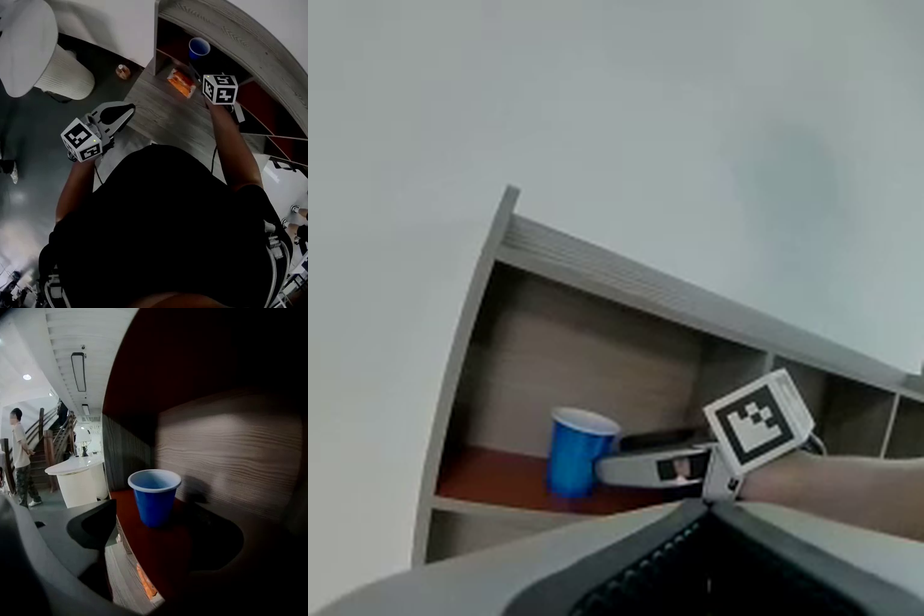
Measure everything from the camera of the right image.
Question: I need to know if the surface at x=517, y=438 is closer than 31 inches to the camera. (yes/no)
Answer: Yes

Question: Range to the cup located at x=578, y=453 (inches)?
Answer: 14.5 inches

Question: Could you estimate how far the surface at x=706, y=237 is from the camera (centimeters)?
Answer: 52.5 centimeters

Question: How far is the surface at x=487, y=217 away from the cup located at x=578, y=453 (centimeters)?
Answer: 27.6 centimeters

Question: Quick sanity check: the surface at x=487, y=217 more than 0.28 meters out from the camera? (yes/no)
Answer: Yes

